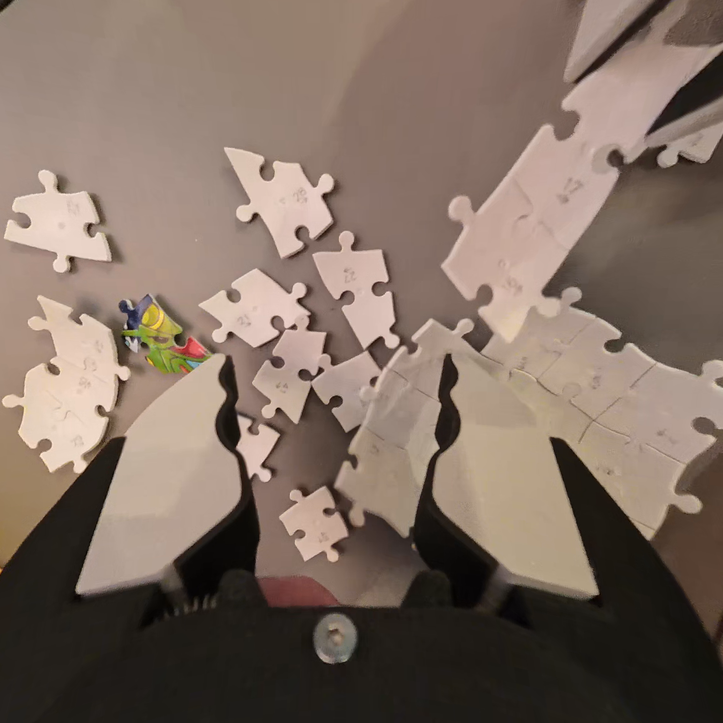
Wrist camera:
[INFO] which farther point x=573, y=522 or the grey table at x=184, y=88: The grey table at x=184, y=88.
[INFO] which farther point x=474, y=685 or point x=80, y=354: Point x=80, y=354.
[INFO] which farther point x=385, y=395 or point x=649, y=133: Point x=385, y=395.
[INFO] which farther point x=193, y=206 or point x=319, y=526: Point x=319, y=526.
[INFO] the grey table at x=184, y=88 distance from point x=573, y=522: 17 centimeters.
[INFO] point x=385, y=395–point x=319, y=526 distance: 7 centimeters.
